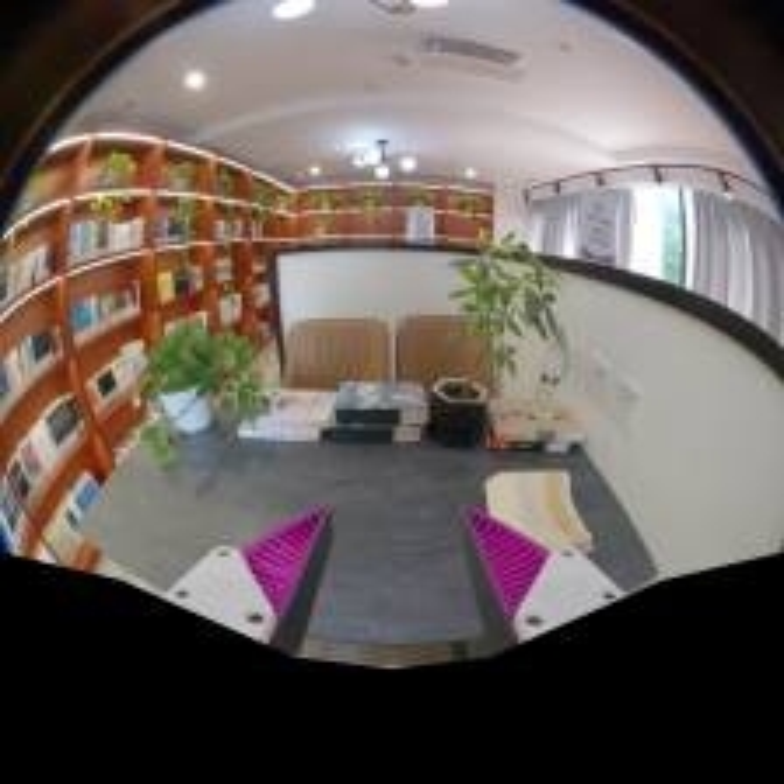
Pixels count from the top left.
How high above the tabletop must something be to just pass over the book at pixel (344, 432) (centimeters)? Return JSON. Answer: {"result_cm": 4.0}
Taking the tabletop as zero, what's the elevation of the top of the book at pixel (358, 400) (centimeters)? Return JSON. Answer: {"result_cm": 8.5}
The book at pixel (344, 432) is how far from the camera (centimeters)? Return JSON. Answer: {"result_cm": 68.1}
